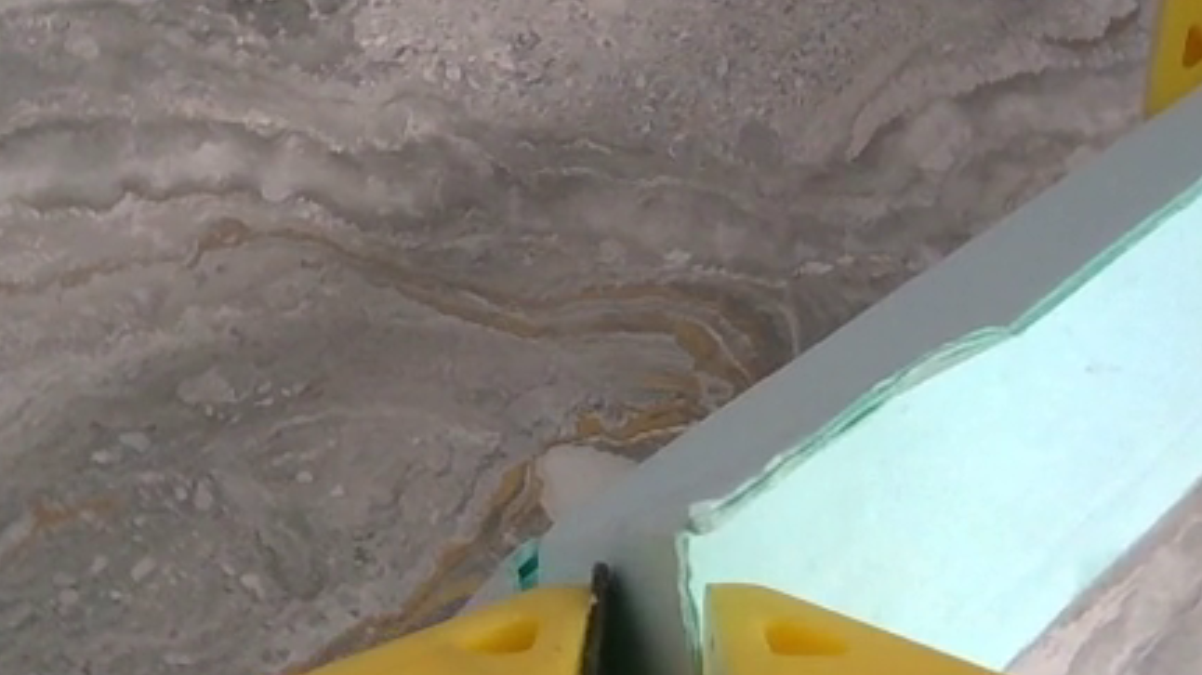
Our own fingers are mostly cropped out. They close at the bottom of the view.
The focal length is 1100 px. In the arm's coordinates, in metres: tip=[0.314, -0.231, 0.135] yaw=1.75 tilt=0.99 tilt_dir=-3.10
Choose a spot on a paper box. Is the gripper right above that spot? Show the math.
Paper box: at (1069, 403)
Going straight down, the gripper lands at: (651, 645)
Error right in the image ~ 0.055 m
Error up in the image ~ 0.032 m
Image right, in the arm's axes = (cos(yaw), sin(yaw)) = (cos(1.75), sin(1.75)) = (-0.178, 0.984)
Image up, in the arm's axes = (-sin(yaw), cos(yaw)) = (-0.984, -0.178)
Move = error right * image right + error up * image up = 0.055 * (-0.178, 0.984) + 0.032 * (-0.984, -0.178) = (-0.041, 0.048) m
Target = tip + move = (0.314, -0.231) + (-0.041, 0.048) = (0.273, -0.183) m
Distance to move = sqrt((-0.041)**2 + 0.048**2) = 0.063 m
Lined up (within 0.02 m)? 0.063 >= 0.02, so no
